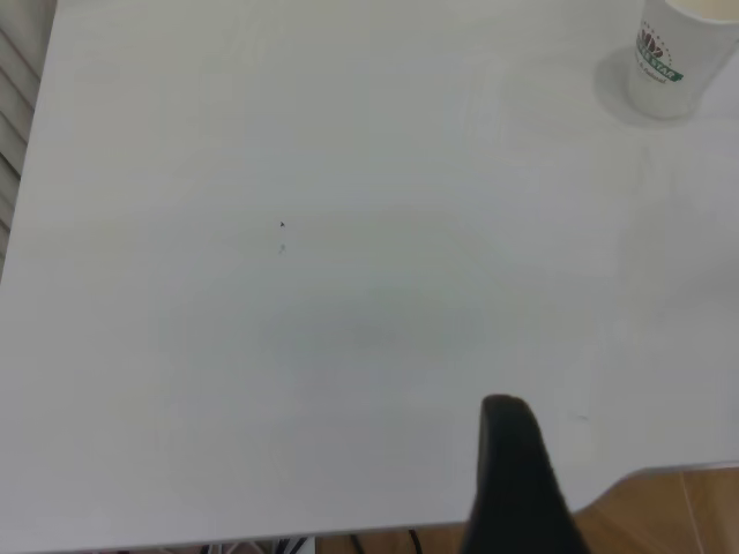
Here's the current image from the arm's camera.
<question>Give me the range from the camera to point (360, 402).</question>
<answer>Roughly 49 cm</answer>
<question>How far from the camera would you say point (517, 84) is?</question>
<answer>Roughly 61 cm</answer>
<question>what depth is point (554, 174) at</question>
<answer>Roughly 57 cm</answer>
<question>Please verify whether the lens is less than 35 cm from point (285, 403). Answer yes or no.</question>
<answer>No</answer>
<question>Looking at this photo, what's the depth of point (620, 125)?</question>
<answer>Roughly 58 cm</answer>
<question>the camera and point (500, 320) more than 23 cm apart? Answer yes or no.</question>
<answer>Yes</answer>
